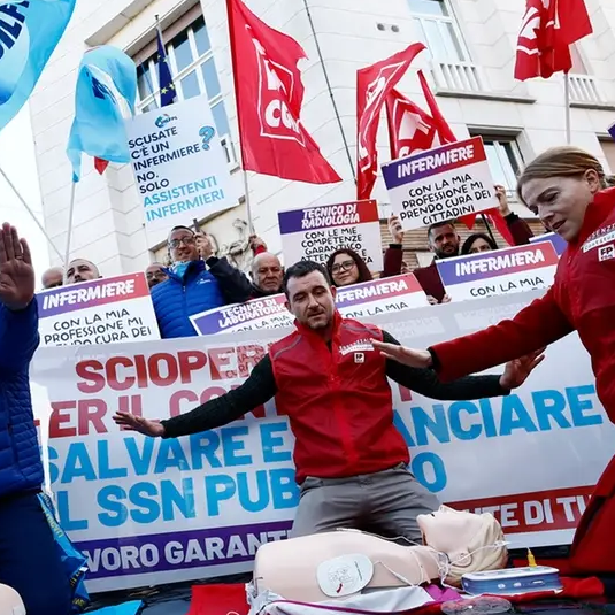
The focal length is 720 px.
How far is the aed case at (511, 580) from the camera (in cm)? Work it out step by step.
Opposite edges: (461, 585), (560, 577)
Actual size ≈ 37.0 cm
Size in pixels = √((560 - 461)² + (585 - 577)²) = 99 px
Depth = focal length · actual size / size in pixels = 720 · 37.0 / 99 = 269.1 cm
